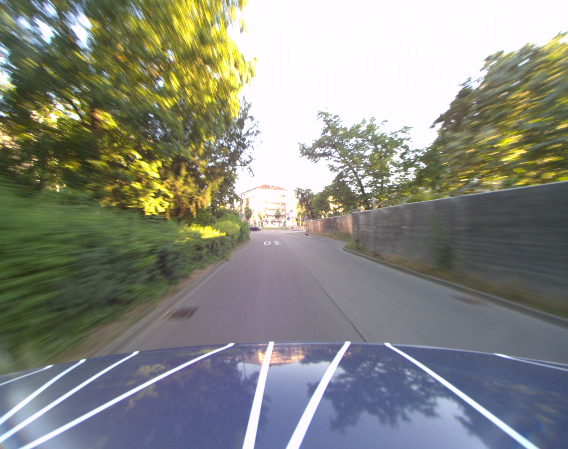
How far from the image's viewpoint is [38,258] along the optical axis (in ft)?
7.46

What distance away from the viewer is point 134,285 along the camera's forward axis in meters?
3.90

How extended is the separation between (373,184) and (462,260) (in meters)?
18.0

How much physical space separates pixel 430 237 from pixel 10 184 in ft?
39.1

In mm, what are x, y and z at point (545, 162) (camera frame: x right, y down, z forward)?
(6743, -1592, 6288)

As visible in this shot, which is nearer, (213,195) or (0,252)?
(0,252)

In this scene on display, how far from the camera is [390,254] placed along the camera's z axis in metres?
9.26

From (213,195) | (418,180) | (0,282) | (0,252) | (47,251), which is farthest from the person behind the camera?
(418,180)

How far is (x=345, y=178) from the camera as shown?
1937 cm

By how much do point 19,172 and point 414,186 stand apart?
2183 centimetres

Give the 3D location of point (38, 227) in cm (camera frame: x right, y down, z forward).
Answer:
(-285, 3, 245)

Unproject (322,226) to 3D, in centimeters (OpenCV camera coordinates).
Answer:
(511, 33, 3103)

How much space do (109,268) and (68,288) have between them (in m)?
0.59

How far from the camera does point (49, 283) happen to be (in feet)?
7.47

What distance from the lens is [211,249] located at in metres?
9.19

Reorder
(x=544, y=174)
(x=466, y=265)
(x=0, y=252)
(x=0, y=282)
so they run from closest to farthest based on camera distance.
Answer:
1. (x=0, y=282)
2. (x=0, y=252)
3. (x=466, y=265)
4. (x=544, y=174)

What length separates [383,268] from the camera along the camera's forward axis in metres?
8.91

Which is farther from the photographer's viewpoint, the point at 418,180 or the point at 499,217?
the point at 418,180

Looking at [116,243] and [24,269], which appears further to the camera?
[116,243]

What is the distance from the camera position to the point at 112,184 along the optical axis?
31.9 feet

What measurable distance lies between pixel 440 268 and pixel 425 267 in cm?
72

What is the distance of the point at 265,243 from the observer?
19.5 metres

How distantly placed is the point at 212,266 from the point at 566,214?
28.6ft
